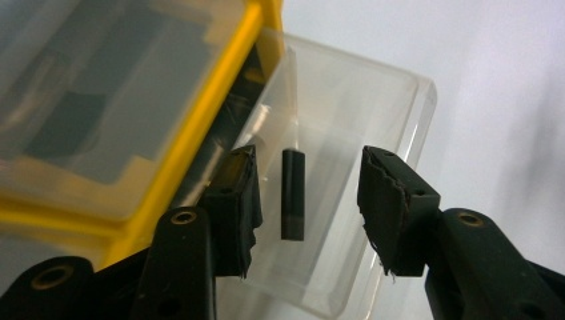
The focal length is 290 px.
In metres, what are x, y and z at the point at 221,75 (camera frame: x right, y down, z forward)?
(-0.027, -0.039, 0.133)

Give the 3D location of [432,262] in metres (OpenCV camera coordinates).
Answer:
(0.039, 0.026, 0.073)

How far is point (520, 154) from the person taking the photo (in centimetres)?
22.6

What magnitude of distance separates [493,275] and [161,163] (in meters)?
0.11

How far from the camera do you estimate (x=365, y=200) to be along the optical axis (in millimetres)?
98

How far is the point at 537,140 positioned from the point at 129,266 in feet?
0.96

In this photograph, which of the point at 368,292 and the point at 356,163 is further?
the point at 356,163

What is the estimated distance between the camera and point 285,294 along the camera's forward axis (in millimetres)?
205

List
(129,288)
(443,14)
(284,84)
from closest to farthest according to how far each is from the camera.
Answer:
(129,288), (284,84), (443,14)

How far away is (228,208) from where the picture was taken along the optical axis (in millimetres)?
76

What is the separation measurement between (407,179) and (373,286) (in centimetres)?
15.2

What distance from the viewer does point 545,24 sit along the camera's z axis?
0.868ft

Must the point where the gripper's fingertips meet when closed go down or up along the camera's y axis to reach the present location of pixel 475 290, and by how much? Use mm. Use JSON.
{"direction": "down", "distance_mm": 17}

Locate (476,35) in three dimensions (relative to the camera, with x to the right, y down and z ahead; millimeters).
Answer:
(183, -116, 268)

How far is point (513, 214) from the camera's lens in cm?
21.2

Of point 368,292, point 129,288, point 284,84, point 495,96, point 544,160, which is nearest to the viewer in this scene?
point 129,288

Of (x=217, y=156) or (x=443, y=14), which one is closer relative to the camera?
(x=217, y=156)

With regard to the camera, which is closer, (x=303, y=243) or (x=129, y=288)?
(x=129, y=288)

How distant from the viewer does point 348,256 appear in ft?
0.69

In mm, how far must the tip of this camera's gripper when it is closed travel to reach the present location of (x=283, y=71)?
72

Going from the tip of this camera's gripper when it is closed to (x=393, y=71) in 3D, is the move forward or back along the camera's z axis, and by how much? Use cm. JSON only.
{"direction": "forward", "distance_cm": 3.2}

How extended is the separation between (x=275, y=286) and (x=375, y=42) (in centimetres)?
23.4

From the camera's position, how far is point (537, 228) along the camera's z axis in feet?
0.68

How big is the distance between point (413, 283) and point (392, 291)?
16mm

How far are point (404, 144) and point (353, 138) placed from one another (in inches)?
4.48

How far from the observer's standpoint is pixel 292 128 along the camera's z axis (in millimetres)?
249

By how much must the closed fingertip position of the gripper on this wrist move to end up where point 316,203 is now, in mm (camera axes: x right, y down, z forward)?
(17, 28, 114)
